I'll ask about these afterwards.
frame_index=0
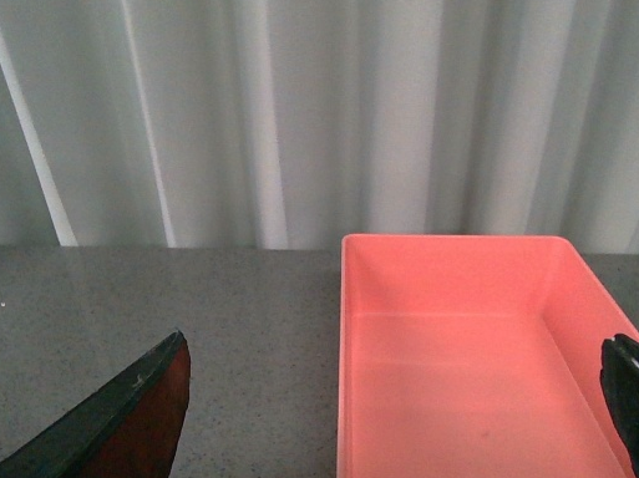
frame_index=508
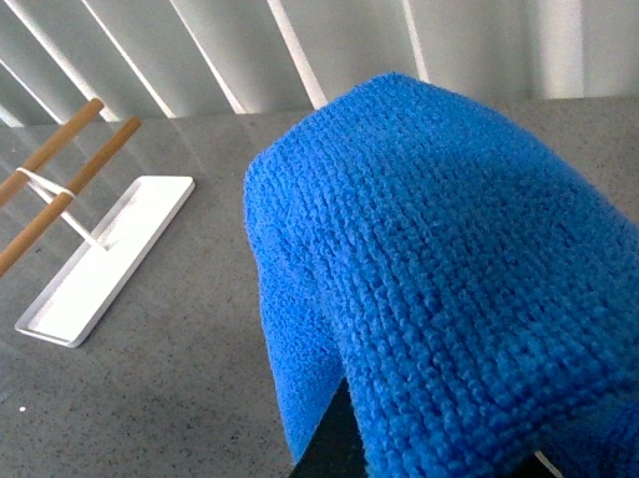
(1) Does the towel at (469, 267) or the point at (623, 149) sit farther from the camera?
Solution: the point at (623, 149)
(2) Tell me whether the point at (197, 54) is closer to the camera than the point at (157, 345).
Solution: nope
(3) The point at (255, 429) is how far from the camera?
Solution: 391 millimeters
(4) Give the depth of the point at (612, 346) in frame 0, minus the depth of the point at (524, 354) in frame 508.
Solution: 34 millimeters
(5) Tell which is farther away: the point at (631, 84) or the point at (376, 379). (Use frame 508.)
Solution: the point at (631, 84)
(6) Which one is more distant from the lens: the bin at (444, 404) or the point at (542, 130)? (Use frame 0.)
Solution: the point at (542, 130)
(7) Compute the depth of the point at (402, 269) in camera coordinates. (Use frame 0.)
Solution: 551 millimeters
